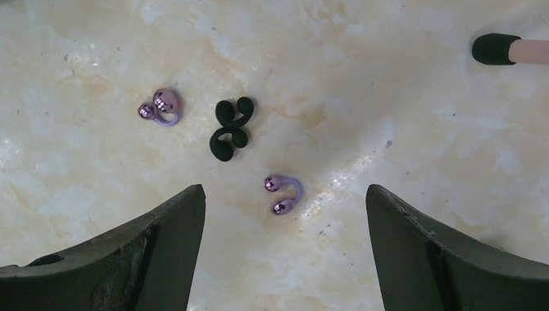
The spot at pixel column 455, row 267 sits 2.7 inches from the camera.
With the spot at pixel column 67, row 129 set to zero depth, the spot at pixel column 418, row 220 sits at -6.8 inches.
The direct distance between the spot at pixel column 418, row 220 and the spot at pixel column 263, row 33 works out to 7.1 inches.
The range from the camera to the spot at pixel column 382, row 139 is 9.7 inches.
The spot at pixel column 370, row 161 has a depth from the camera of 9.9 inches.
